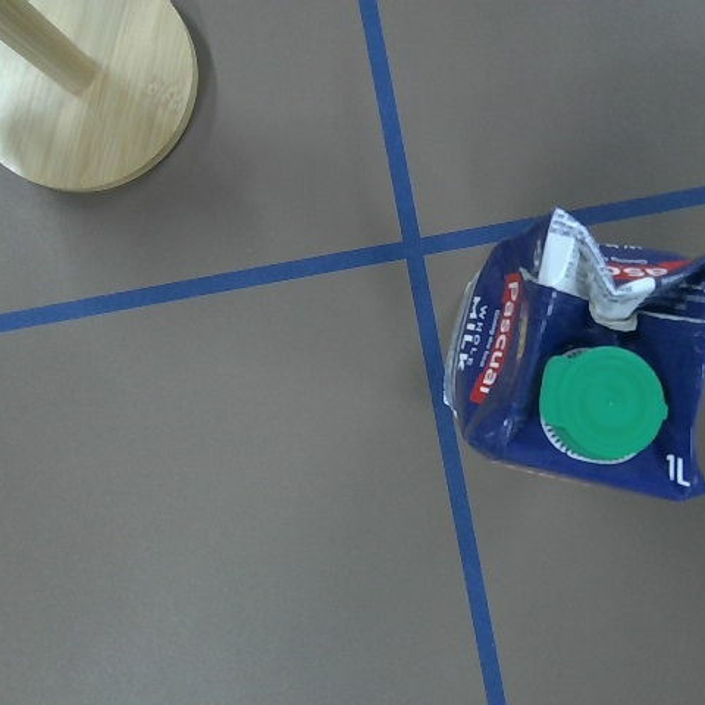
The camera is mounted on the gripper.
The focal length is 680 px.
Prompt: How far are the milk carton at column 597, row 366 and the green cap at column 599, row 404 from each other? Answer in a sentence.
Response: The segment joining the milk carton and the green cap has a length of 1.1 centimeters.

Prompt: How wide must the gripper open to fit around the green cap? Answer in a sentence.
Response: To grasp the green cap, the gripper must open about 3.6 centimeters.

